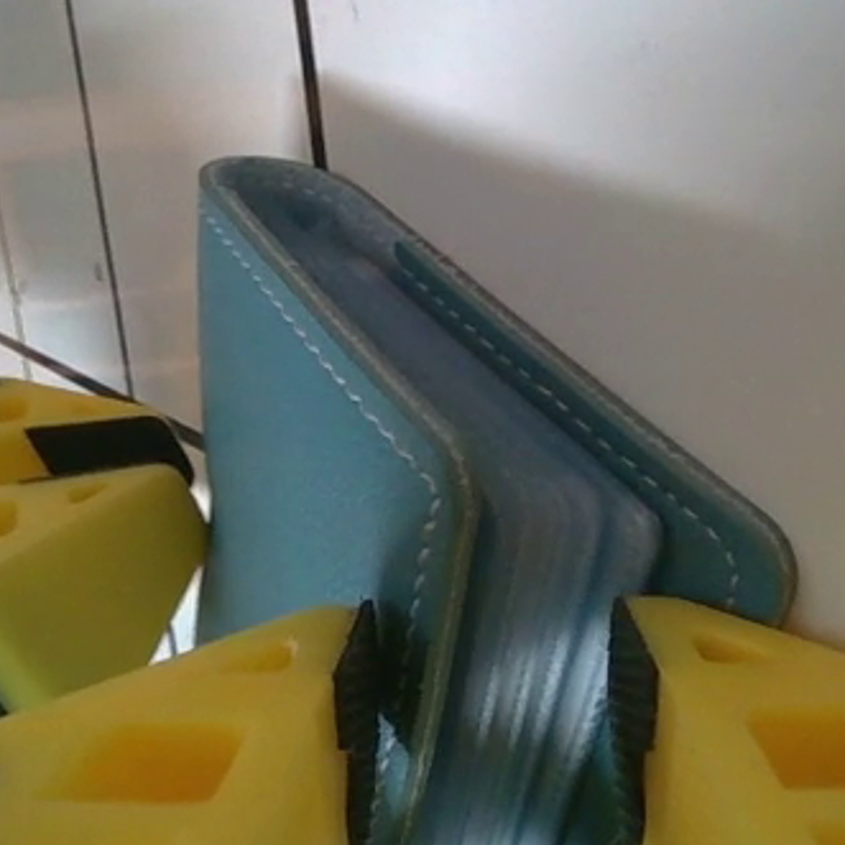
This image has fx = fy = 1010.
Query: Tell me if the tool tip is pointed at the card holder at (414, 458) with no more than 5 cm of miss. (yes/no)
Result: Yes
